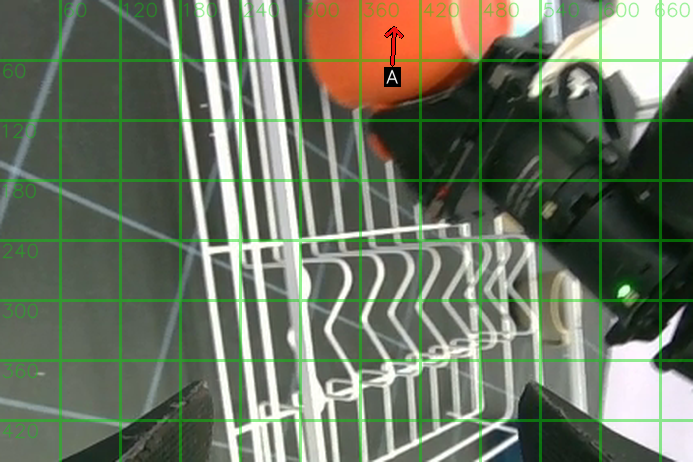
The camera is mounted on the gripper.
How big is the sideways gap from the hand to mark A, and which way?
right by 1.4 centimetres

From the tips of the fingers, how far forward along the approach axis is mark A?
26.3 centimetres

